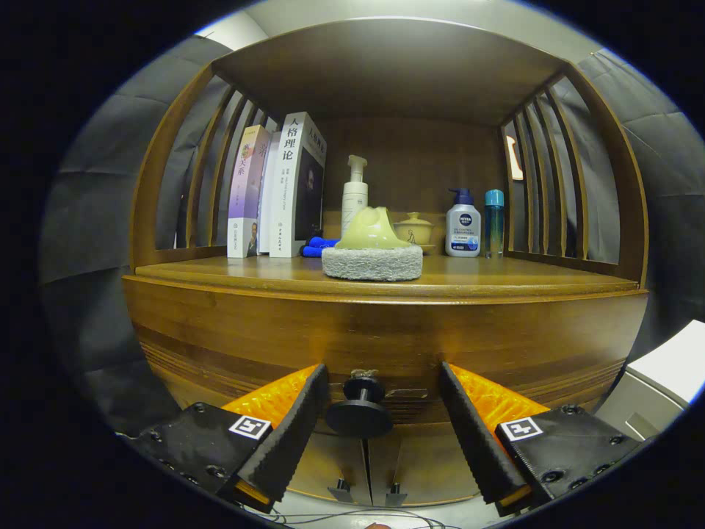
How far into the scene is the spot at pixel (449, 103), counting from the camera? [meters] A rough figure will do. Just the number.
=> 0.36
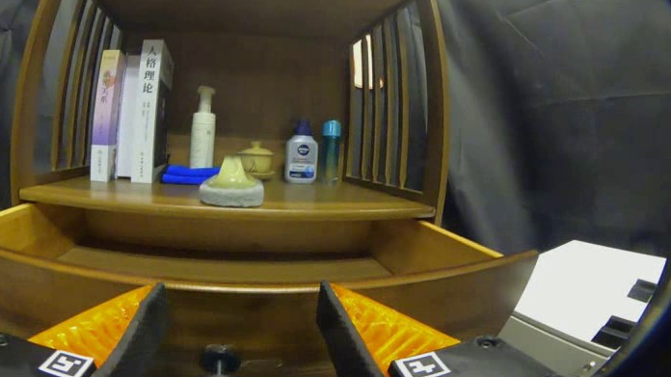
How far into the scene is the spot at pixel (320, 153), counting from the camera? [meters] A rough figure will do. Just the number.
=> 0.66
